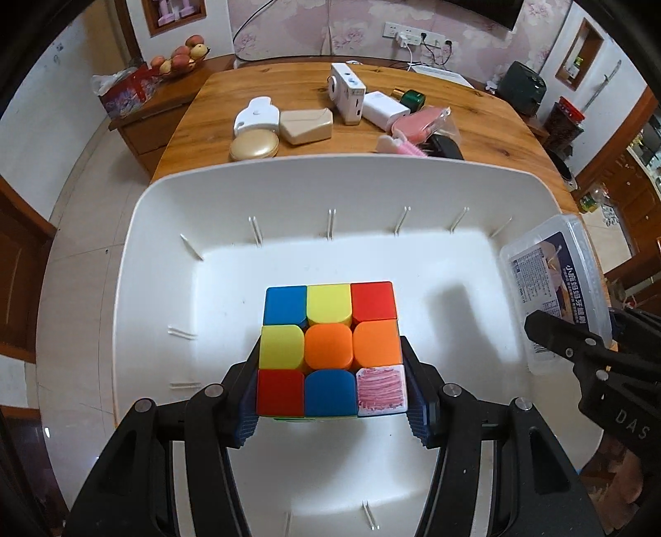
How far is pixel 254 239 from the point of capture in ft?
0.659

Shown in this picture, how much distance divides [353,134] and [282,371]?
0.277 meters

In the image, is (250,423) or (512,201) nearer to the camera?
(250,423)

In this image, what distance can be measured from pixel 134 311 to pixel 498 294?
0.286 meters

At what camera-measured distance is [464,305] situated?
0.654ft

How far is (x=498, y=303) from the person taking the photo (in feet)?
0.663

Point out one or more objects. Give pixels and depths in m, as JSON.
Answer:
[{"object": "multicoloured puzzle cube", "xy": [331, 346], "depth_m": 0.089}]

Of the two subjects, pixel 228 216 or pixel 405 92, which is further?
pixel 405 92

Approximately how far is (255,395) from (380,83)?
1.504ft

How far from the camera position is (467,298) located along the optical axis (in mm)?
202

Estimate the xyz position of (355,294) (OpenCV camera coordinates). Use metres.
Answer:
(0.010, 0.007, 0.101)

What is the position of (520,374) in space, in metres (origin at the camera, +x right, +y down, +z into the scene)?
(0.179, 0.093, 0.178)

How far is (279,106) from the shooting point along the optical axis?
0.286 meters

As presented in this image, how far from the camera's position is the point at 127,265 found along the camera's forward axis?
10.7cm

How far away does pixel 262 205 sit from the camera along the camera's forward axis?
168 mm

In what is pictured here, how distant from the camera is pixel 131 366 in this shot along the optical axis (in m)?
0.097

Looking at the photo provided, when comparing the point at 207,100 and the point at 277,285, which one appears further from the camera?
the point at 207,100

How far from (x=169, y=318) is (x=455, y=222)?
0.251 meters
